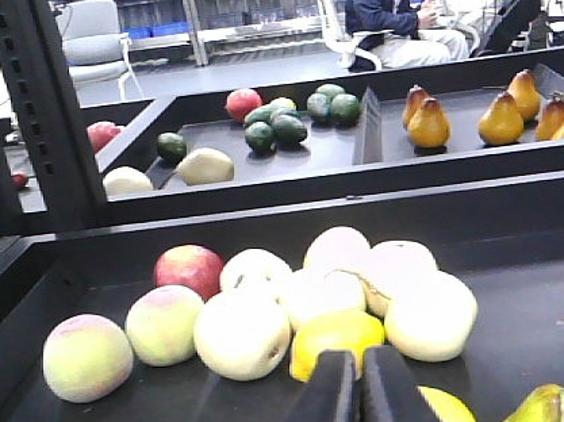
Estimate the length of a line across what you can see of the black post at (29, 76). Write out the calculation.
Actual span ~ 7.7 cm
Edges: (7, 83), (67, 65)
Apparent span = sqrt((67 - 7)**2 + (83 - 65)**2) = 63 px
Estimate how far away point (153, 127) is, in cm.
134.9
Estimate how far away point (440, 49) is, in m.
3.040
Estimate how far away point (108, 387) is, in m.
0.611
